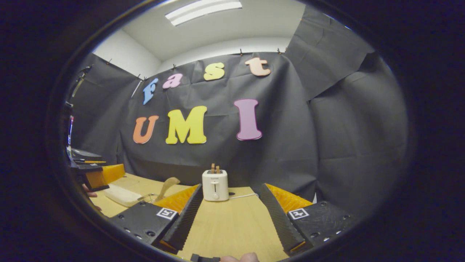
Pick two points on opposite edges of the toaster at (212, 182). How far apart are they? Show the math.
Physical size ~ 12.3 cm
Edges: (201, 183), (228, 181)
Apparent size = sqrt((228 - 201)**2 + (183 - 181)**2) = 27 px
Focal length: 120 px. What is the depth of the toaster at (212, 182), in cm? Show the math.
Distance = focal length * physical size / apparent size = 120 * 12.3 / 27 = 54.7 cm
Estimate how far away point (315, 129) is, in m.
0.600
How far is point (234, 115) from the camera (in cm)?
75.6
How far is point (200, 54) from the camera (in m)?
1.337
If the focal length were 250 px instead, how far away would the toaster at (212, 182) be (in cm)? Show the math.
Distance = focal length * physical size / apparent size = 250 * 12.3 / 27 = 113.9 cm
